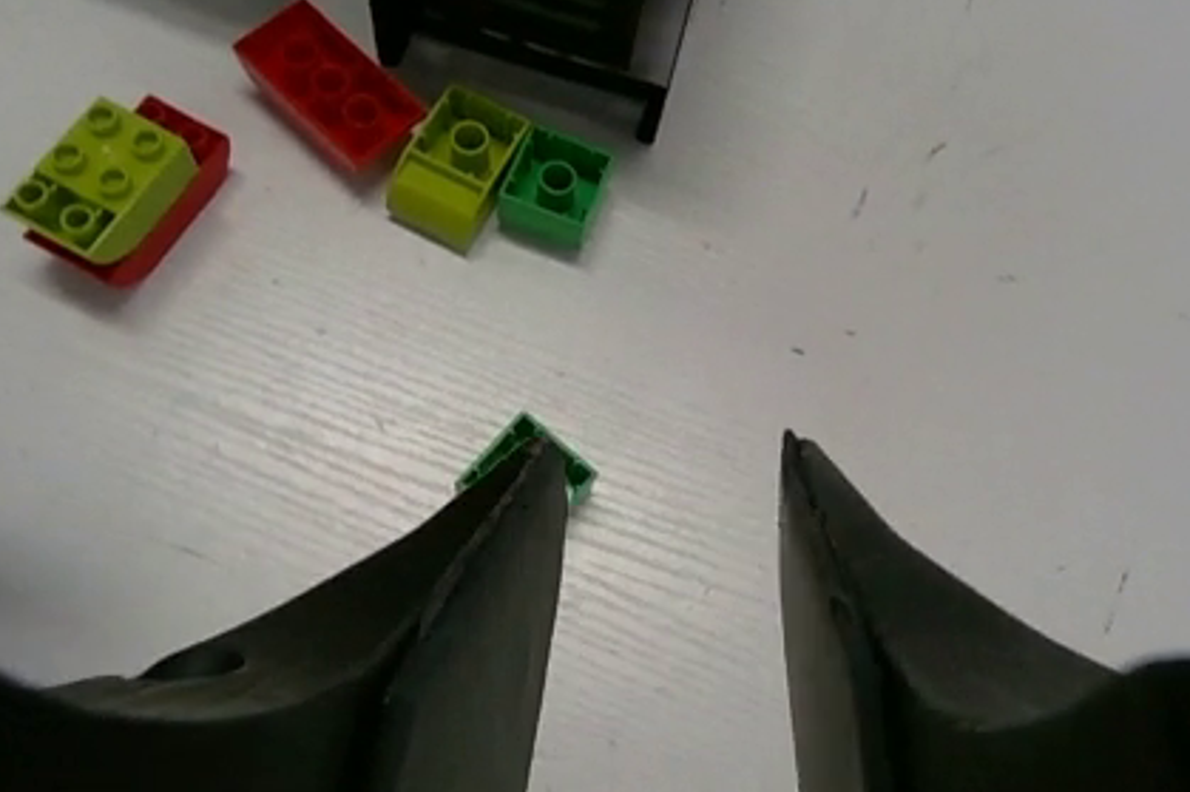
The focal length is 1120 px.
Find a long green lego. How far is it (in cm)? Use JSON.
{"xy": [549, 197], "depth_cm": 38.6}
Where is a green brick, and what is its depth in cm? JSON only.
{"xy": [112, 180], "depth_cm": 34.1}
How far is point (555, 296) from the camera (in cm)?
39.5
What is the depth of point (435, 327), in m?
0.382
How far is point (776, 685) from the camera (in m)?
0.360
